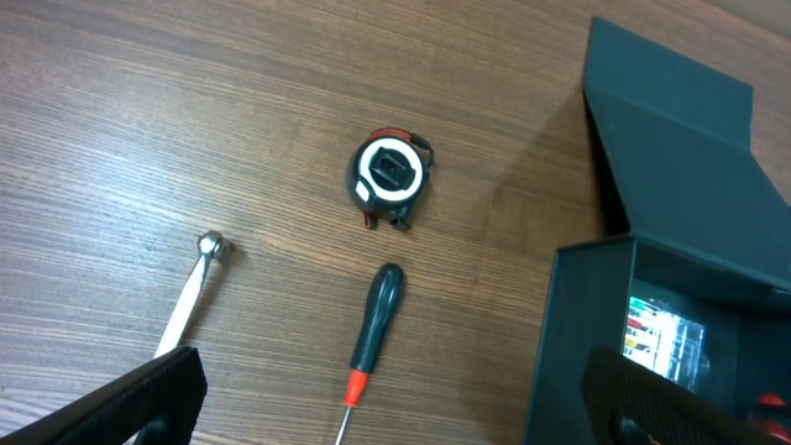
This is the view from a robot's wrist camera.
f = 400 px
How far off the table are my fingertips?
198 mm

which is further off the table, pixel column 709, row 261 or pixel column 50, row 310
pixel column 709, row 261

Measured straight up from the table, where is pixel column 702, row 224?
68 mm

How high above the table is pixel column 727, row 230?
65 mm

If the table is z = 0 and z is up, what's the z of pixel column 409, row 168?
36 mm

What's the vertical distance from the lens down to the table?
295 mm

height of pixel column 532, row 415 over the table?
0 mm

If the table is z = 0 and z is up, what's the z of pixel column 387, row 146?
37 mm

